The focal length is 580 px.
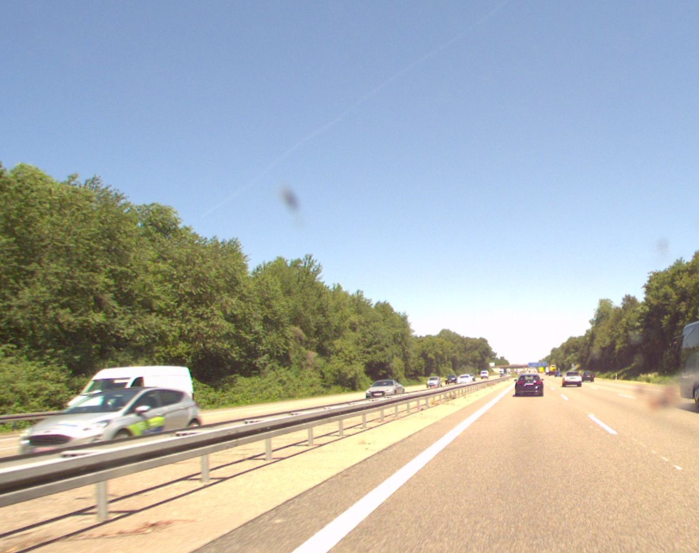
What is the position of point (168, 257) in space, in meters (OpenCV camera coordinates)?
(-15.31, -1.20, 60.59)

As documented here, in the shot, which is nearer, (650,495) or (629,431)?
(650,495)

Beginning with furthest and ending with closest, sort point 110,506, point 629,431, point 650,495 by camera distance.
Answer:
point 629,431 → point 110,506 → point 650,495

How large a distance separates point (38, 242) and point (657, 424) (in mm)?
37641

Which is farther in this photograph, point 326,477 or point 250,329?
point 250,329

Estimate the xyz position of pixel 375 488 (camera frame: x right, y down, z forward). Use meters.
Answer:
(0.32, 2.67, 7.33)

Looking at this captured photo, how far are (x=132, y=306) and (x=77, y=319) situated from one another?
18.7 feet

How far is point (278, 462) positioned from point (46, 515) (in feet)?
11.8

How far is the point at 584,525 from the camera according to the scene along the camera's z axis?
15.9 feet

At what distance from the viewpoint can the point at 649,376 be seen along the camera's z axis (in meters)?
62.5

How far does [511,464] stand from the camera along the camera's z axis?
8.41 metres

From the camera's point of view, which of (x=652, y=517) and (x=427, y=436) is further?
(x=427, y=436)

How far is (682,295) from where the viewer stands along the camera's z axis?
6174cm

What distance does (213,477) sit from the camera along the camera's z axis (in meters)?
9.07

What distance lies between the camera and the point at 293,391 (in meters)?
66.9

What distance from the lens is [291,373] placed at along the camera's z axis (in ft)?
225

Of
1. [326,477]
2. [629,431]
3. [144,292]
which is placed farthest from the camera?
[144,292]

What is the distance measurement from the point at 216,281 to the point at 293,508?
2035 inches

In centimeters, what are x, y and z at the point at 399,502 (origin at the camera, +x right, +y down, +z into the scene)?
(55, 252, 641)

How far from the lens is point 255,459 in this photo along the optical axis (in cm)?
1081

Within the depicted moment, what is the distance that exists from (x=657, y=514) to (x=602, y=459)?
3614 mm

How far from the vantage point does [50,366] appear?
40.6 m

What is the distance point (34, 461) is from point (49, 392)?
113 feet
